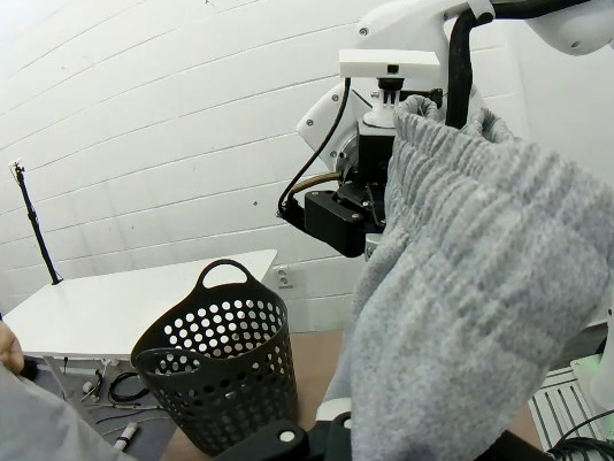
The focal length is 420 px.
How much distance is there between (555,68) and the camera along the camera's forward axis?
1336 mm

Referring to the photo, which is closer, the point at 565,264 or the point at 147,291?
the point at 565,264

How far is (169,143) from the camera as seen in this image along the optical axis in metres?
1.757

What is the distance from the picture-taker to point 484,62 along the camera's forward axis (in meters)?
1.416

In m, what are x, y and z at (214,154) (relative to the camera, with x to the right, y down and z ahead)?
(-0.399, -0.327, 1.745)

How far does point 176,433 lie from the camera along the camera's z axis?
630mm

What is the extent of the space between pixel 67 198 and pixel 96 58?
0.740m

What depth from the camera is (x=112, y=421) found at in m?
2.014

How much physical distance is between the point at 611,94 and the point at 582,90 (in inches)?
5.81

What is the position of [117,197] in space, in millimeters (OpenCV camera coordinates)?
(-917, -162, 1876)

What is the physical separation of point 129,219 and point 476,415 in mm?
2040

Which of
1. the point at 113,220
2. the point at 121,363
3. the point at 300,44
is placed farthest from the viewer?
the point at 121,363

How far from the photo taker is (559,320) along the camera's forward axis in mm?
66

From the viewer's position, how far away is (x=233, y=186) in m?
1.774

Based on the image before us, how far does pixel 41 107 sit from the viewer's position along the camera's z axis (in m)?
1.788

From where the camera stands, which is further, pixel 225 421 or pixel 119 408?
pixel 119 408

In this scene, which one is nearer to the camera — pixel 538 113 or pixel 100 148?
pixel 538 113

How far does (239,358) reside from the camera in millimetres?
498

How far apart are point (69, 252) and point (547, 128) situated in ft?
7.863

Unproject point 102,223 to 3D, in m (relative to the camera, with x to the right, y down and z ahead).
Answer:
(-1.032, -0.036, 1.936)

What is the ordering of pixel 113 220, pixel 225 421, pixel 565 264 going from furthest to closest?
1. pixel 113 220
2. pixel 225 421
3. pixel 565 264

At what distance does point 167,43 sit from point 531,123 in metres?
1.548

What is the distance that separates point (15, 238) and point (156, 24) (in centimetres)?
154.1
